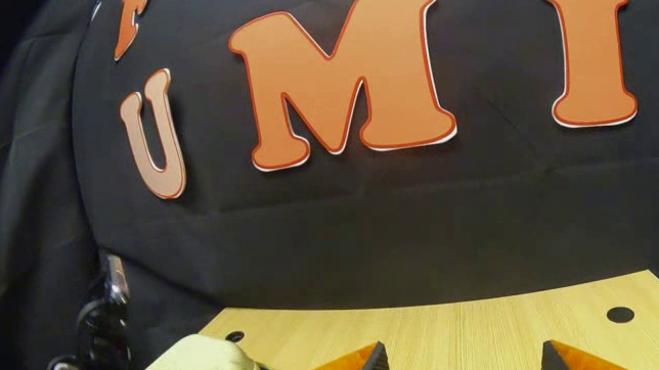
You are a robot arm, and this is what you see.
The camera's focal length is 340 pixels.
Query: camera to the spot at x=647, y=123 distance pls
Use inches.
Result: 13.2
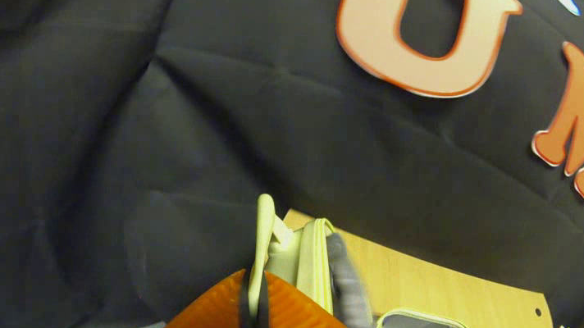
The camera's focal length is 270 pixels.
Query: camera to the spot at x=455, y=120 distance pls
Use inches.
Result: 17.9
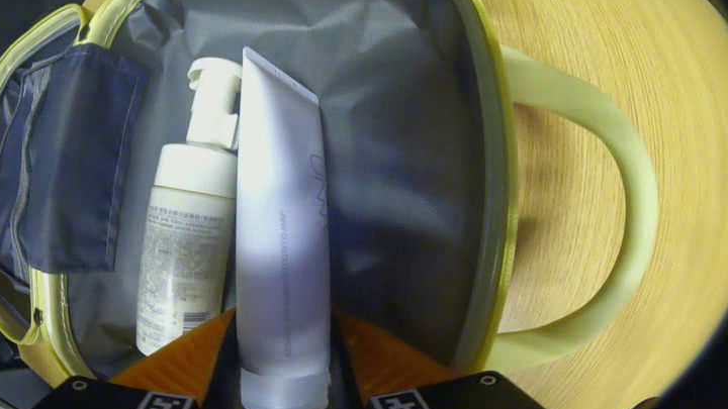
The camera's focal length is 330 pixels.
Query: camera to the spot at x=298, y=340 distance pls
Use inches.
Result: 4.3
